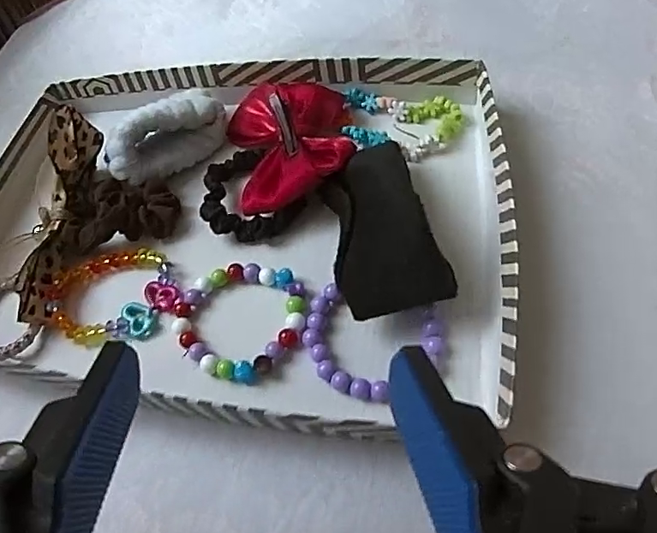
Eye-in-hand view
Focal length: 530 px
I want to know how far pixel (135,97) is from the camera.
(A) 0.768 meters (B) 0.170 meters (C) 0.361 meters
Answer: (C) 0.361 meters
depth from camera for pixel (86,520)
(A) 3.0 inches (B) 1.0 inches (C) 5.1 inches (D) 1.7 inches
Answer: (A) 3.0 inches
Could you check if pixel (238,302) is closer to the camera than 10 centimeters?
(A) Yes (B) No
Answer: (B) No
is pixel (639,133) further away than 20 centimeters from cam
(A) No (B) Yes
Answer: (B) Yes
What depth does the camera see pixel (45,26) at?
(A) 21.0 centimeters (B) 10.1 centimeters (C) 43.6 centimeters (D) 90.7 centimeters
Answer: (C) 43.6 centimeters
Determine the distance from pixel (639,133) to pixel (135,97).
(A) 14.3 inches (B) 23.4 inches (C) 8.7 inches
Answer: (A) 14.3 inches
